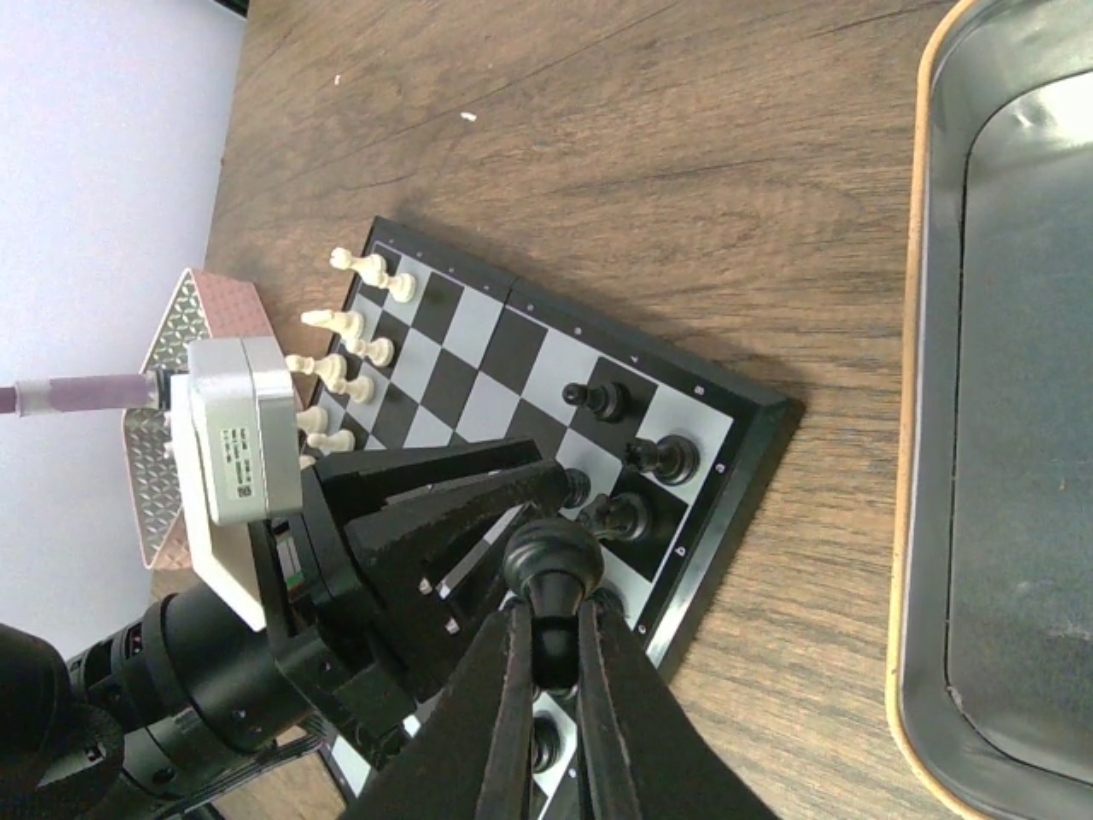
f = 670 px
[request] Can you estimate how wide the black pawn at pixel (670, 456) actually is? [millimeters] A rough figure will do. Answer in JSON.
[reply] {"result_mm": 16}
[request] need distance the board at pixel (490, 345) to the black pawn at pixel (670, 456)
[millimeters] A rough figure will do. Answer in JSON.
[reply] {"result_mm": 117}
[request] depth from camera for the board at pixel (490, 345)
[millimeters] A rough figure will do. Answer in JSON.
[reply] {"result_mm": 308}
